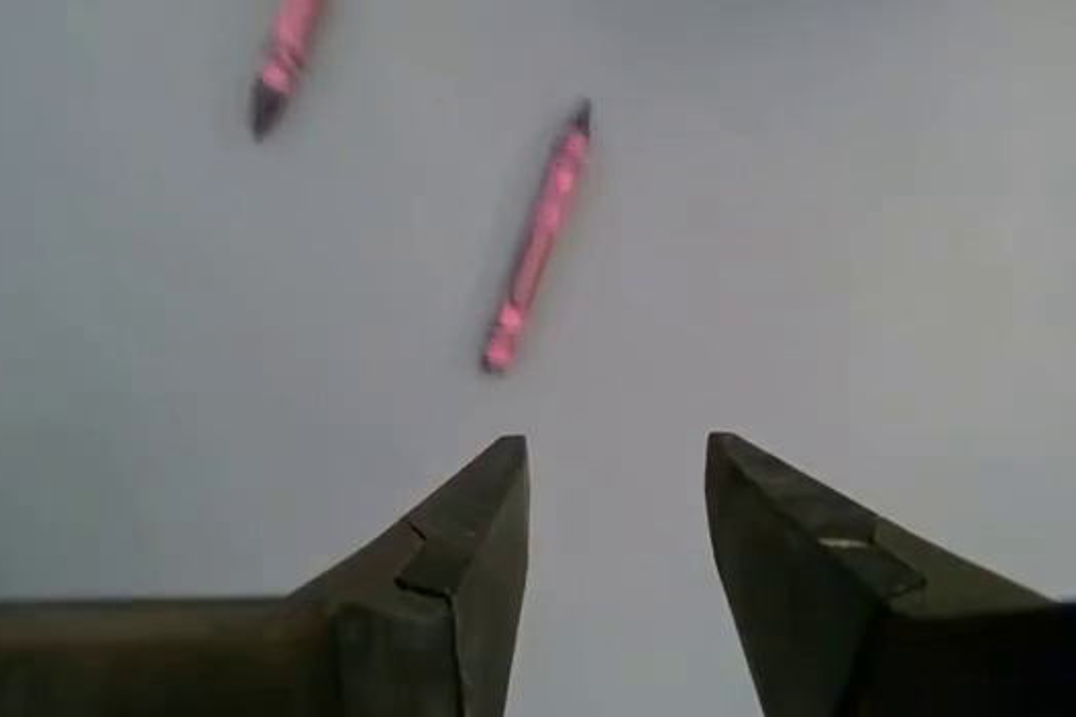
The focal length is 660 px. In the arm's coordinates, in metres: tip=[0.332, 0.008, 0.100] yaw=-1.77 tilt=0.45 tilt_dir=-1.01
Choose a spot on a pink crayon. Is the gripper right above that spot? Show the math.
Pink crayon: at (539, 241)
Going straight down, the gripper lands at: (479, 406)
Gap right in the picture: about 0.019 m
Gap up in the picture: about 0.052 m
Picture right, in the arm's axes = (cos(yaw), sin(yaw)) = (cos(-1.77), sin(-1.77)) = (-0.198, -0.980)
Picture up, in the arm's axes = (-sin(yaw), cos(yaw)) = (0.980, -0.198)
Move = gap right * picture right + gap up * picture up = 0.019 * (-0.198, -0.980) + 0.052 * (0.980, -0.198) = (0.047, -0.029) m
New position = tip + move = (0.332, 0.008) + (0.047, -0.029) = (0.379, -0.021) m
Distance to move = sqrt(0.047^2 + (-0.029)^2) = 0.055 m
Lined up (within 0.02 m)? 0.055 >= 0.02, so no
